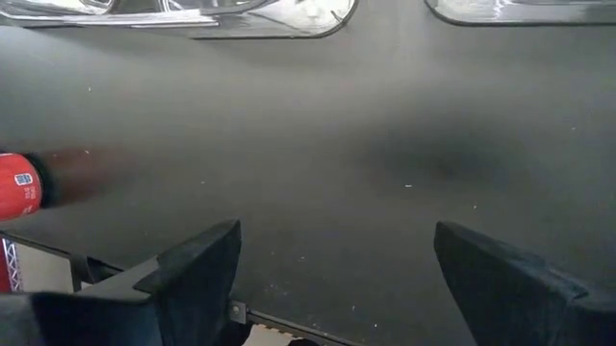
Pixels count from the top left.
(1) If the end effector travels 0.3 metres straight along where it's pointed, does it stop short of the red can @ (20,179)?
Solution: No
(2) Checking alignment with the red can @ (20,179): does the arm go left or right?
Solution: left
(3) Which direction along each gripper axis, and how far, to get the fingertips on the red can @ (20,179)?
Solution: Left 0.292 metres, then down 0.054 metres, then forward 0.183 metres
